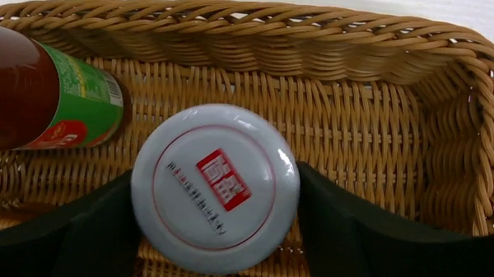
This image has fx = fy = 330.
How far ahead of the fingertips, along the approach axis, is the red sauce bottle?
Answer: 11 millimetres
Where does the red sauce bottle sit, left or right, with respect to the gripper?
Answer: left
